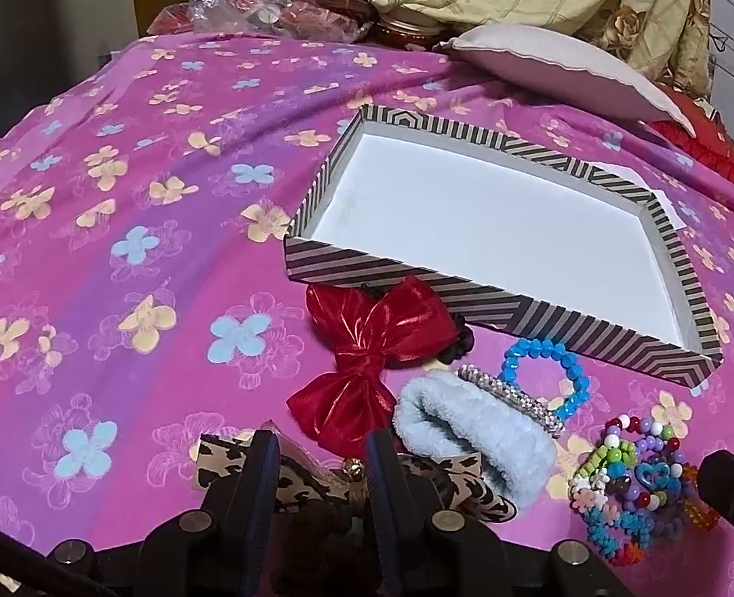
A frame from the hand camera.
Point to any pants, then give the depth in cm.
not visible

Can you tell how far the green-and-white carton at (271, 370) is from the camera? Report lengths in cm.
not in this picture

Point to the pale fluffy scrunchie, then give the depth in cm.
(474, 440), 16.3 centimeters

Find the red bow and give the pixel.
(372, 342)

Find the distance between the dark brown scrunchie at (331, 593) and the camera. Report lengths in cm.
13.3 centimeters

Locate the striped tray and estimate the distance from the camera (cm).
(494, 291), 23.4 centimeters

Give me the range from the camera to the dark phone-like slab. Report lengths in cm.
not found

